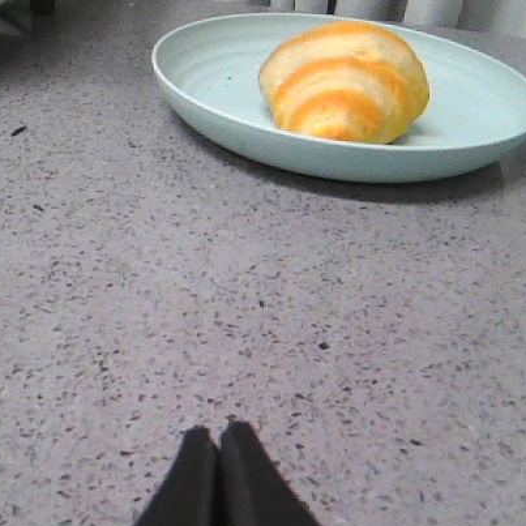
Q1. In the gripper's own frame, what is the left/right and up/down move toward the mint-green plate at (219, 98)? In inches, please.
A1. Go 0.1 inches to the right and 2.0 inches up.

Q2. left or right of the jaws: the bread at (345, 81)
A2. Right, judging by the image.

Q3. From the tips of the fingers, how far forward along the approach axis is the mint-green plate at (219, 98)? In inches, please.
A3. Close to 10.9 inches.

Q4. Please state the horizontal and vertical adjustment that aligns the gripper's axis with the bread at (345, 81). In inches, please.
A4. Aligning the claw with the bread at (345, 81) in the end effector's frame takes 2.3 inches to the right and 2.4 inches up.

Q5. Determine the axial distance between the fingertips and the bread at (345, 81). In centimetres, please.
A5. Approx. 20.8 centimetres.

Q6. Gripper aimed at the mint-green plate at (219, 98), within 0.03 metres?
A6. Nope

